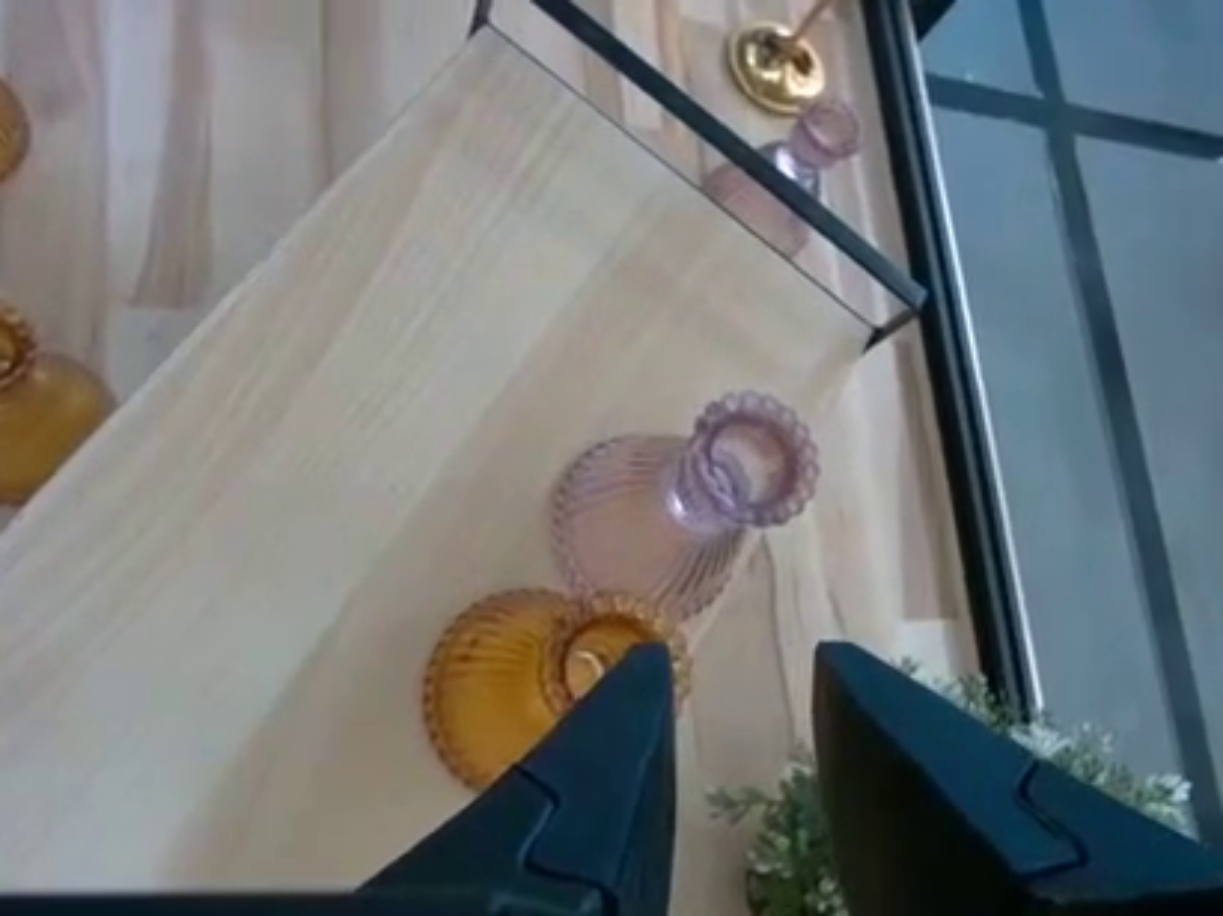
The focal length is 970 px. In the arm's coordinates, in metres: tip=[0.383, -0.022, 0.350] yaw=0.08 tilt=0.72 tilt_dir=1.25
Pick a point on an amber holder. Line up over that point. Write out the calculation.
Amber holder: pixel (537, 682)
Spot straight below the gripper: (486, 785)
Error right in the image ≈ 0.007 m
Error up in the image ≈ 0.028 m
Image right, in the arm's axes = (cos(yaw), sin(yaw)) = (cos(0.08), sin(0.08)) = (0.997, 0.080)
Image up, in the arm's axes = (-sin(yaw), cos(yaw)) = (-0.080, 0.997)
Move = error right × image right + error up × image up = 0.007 × (0.997, 0.080) + 0.028 × (-0.080, 0.997) = (0.005, 0.028) m
New position = tip + move = (0.383, -0.022) + (0.005, 0.028) = (0.388, 0.006) m
Length of the move = √(0.005² + 0.028²) = 0.028 m
Already lined up (within 0.02 m)? 0.028 ≥ 0.02, so no
